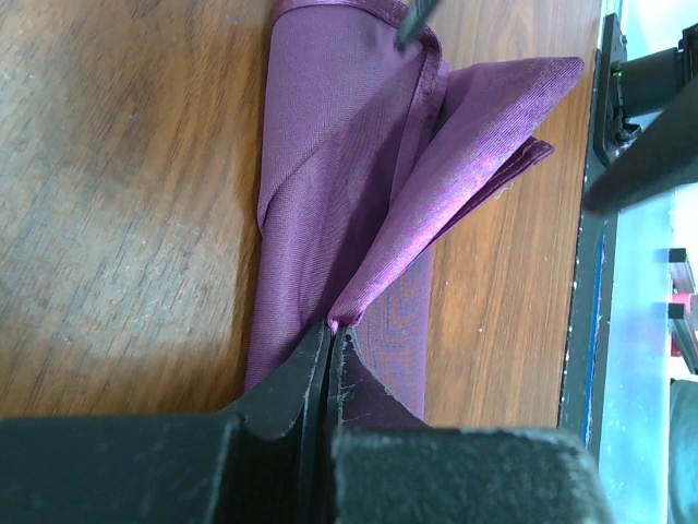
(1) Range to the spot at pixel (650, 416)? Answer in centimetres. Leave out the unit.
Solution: 61.8
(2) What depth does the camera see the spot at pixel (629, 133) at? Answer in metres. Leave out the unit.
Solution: 0.476
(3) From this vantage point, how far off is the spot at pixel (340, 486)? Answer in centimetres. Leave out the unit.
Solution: 3.1
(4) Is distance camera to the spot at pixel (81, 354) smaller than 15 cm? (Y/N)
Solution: Y
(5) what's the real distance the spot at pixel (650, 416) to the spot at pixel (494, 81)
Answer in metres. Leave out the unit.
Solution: 0.667
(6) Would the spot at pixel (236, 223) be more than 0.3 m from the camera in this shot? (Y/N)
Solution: N
